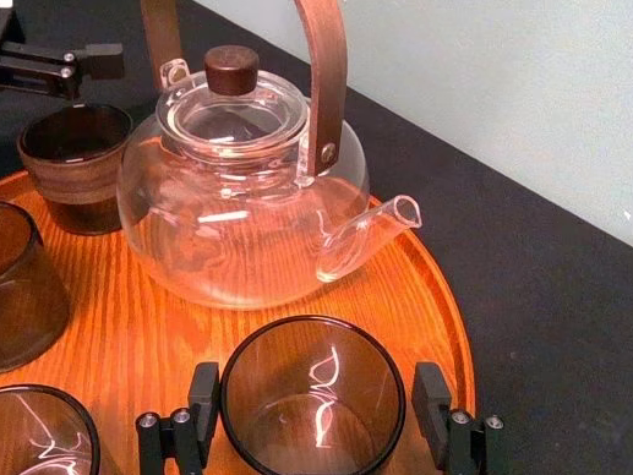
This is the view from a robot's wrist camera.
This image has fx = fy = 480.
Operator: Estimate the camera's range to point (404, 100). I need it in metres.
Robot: 0.441 m.
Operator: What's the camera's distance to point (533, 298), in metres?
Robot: 0.290 m.
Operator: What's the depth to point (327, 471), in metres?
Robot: 0.207 m.
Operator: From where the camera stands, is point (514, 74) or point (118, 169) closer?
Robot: Point (118, 169).
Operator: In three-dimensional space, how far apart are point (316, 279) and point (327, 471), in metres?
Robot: 0.091 m.
